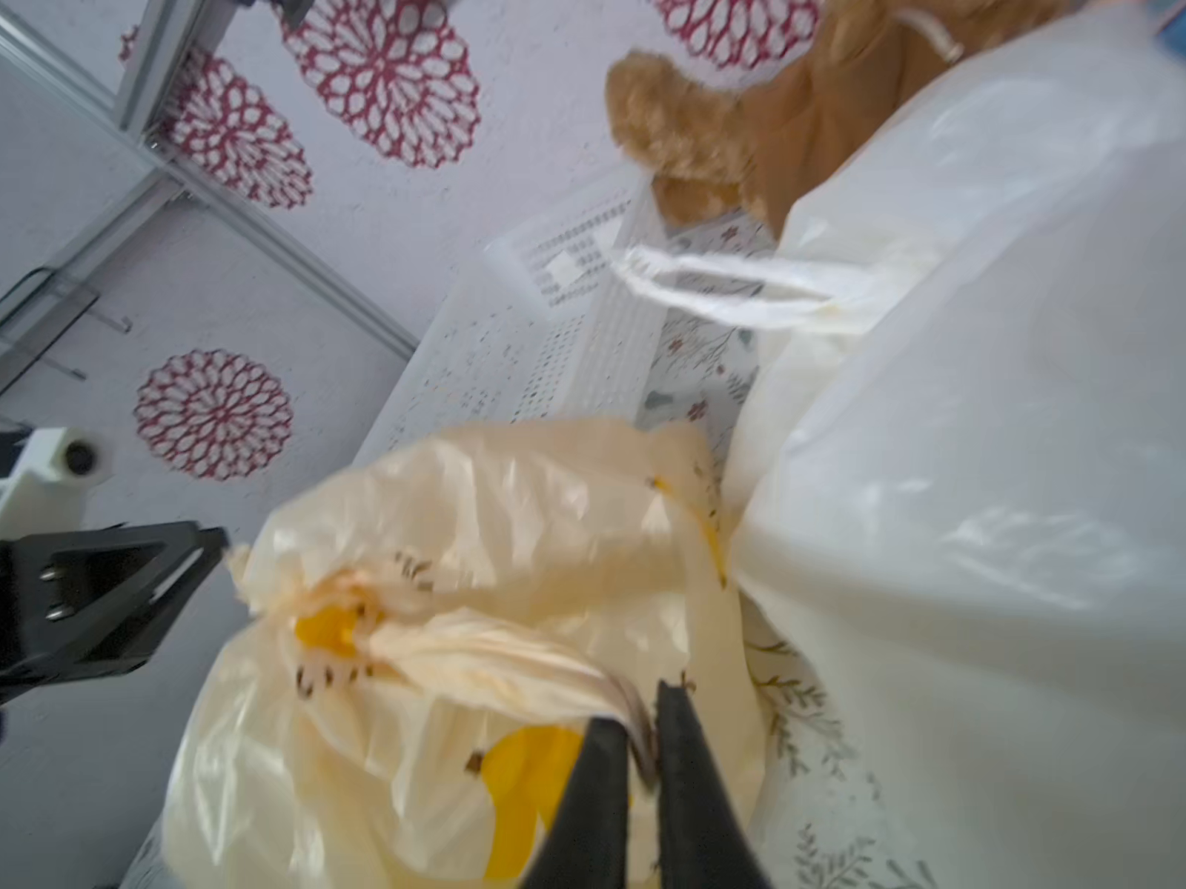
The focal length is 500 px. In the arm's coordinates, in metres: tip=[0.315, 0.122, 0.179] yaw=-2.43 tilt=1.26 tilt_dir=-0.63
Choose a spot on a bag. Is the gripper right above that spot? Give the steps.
Bag: pixel (1046, 538)
Where the gripper would land: (888, 820)
Error right in the picture ≈ 0.073 m
Error up in the picture ≈ 0.022 m
Picture right, in the arm's axes = (cos(yaw), sin(yaw)) = (cos(-2.43), sin(-2.43)) = (-0.757, -0.653)
Picture up, in the arm's axes = (-sin(yaw), cos(yaw)) = (0.653, -0.757)
Move = error right * picture right + error up * picture up = 0.073 * (-0.757, -0.653) + 0.022 * (0.653, -0.757) = (-0.041, -0.064) m
New position = tip + move = (0.315, 0.122) + (-0.041, -0.064) = (0.274, 0.058) m
Length of the move = sqrt((-0.041)^2 + (-0.064)^2) = 0.076 m
Lined up (within 0.02 m)? 0.076 >= 0.02, so no
